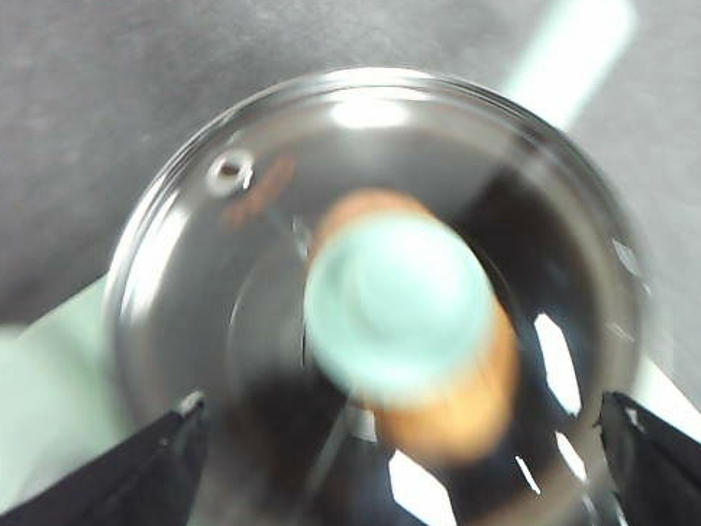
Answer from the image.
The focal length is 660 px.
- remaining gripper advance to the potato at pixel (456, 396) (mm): 68
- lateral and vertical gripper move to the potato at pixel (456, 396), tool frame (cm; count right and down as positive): (+1.4, +3.8)
